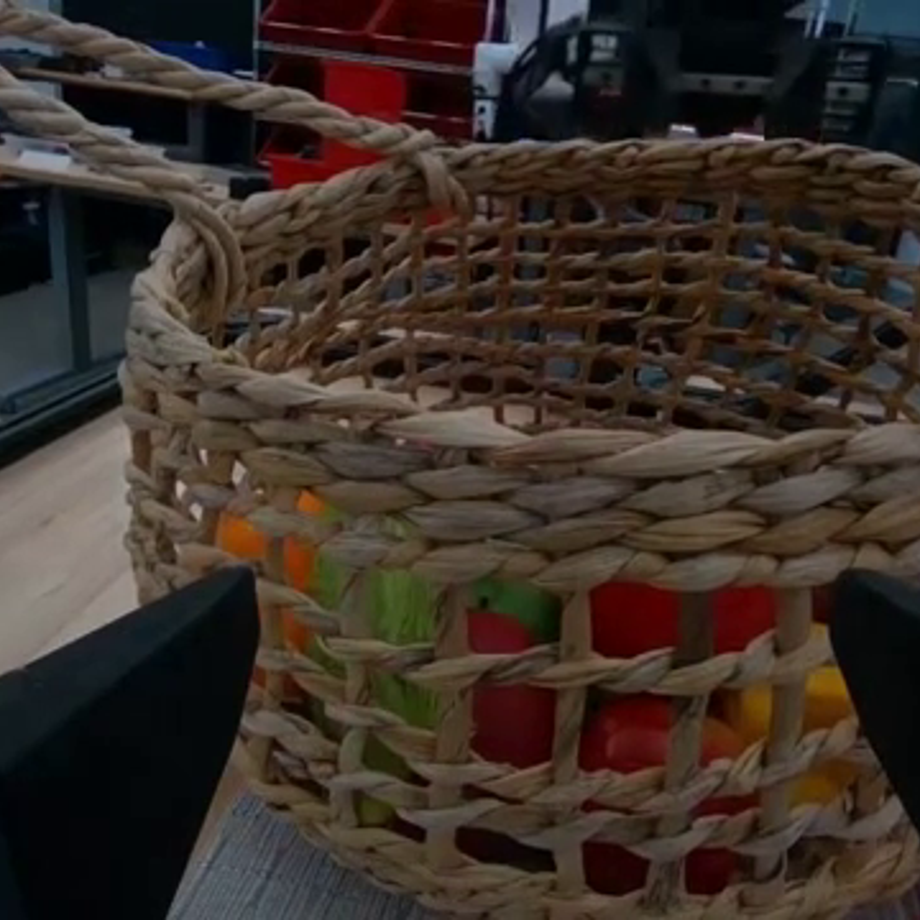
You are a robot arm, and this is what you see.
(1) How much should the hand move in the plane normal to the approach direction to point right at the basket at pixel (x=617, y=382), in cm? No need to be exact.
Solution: right: 5 / down: 4
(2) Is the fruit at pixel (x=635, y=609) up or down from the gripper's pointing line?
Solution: down
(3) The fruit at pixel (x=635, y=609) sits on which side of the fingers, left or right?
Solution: right
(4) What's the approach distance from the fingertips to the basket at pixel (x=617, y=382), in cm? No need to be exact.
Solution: 29
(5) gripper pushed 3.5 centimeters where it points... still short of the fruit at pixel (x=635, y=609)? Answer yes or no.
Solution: yes
